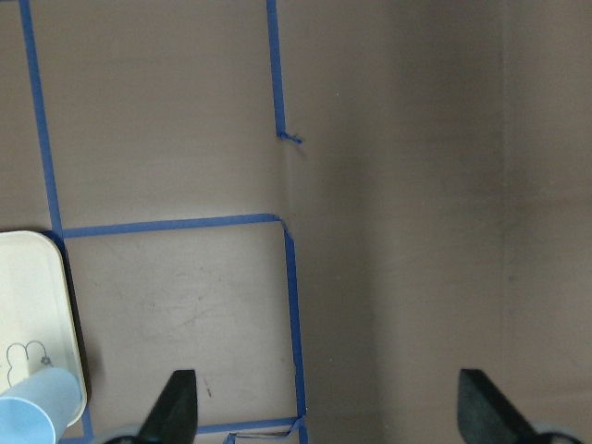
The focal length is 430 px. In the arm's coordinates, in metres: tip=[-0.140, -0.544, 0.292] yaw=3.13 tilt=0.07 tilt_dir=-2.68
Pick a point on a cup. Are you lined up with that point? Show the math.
Cup: pixel (40, 406)
Spot straight below the gripper: (294, 254)
Offset right in the image: about -0.238 m
Offset up in the image: about -0.123 m
Image right, in the arm's axes = (cos(yaw), sin(yaw)) = (cos(3.13), sin(3.13)) = (-1.000, 0.012)
Image up, in the arm's axes = (-sin(yaw), cos(yaw)) = (-0.012, -1.000)
Move = offset right * image right + offset up * image up = -0.238 * (-1.000, 0.012) + (-0.123) * (-0.012, -1.000) = (0.239, 0.120) m
Target = tip + move = (-0.140, -0.544) + (0.239, 0.120) = (0.099, -0.424) m
Length of the move = sqrt(0.239^2 + 0.120^2) = 0.267 m
Lined up (within 0.02 m)? 0.267 >= 0.02, so no
